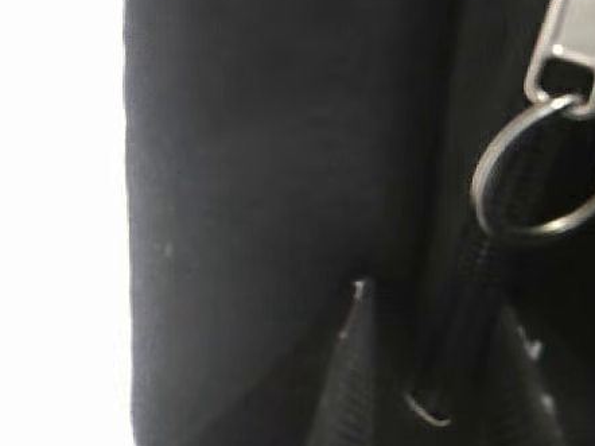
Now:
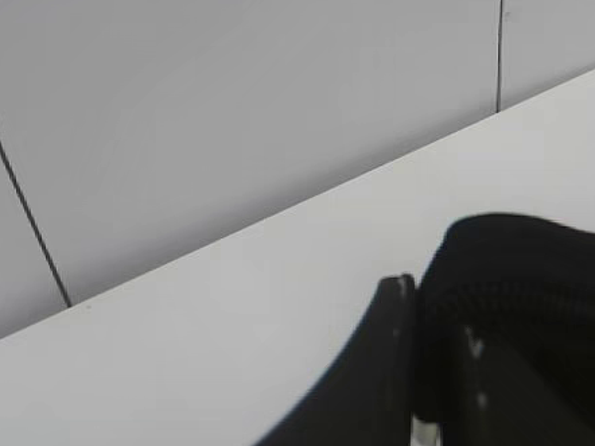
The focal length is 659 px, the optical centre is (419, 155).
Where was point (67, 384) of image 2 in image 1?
out of view
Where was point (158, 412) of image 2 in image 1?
out of view
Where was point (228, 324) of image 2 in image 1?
out of view
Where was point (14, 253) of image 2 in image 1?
out of view
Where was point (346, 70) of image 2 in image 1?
out of view
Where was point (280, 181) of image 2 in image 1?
out of view
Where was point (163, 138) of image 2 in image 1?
out of view
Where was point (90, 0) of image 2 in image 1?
out of view
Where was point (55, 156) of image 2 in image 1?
out of view
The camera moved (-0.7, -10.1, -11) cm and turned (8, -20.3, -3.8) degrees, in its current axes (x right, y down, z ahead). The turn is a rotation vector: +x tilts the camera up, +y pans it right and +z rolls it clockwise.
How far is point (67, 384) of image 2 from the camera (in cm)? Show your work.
Same point in image 1: out of view, so can't triangulate
Estimated depth ≈ 34.3 cm
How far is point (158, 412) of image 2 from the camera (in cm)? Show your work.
Same point in image 1: out of view, so can't triangulate
Estimated depth ≈ 33.0 cm
